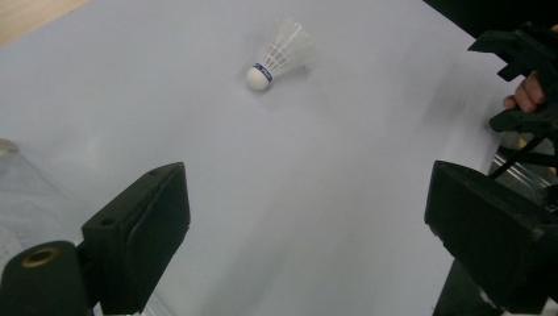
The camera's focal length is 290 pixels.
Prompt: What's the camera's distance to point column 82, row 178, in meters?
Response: From the viewpoint of this photo, point column 82, row 178 is 0.254 m away.

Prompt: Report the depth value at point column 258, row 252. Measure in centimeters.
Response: From the lens, point column 258, row 252 is about 27.1 cm away.

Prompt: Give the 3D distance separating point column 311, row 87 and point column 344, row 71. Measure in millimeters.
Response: distance from point column 311, row 87 to point column 344, row 71 is roughly 56 mm

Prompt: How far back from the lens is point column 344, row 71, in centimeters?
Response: Point column 344, row 71 lies at roughly 37.1 cm from the camera.

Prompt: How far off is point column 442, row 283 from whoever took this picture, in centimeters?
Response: From where the picture was taken, point column 442, row 283 is about 30.6 cm away.

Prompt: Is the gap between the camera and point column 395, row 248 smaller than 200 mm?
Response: No

